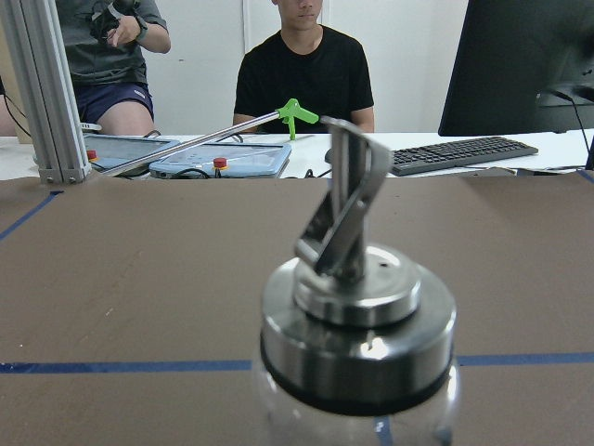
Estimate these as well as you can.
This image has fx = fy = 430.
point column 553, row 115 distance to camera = 80.1 centimetres
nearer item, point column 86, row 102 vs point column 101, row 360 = Point column 101, row 360
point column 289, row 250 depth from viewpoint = 47.2 centimetres
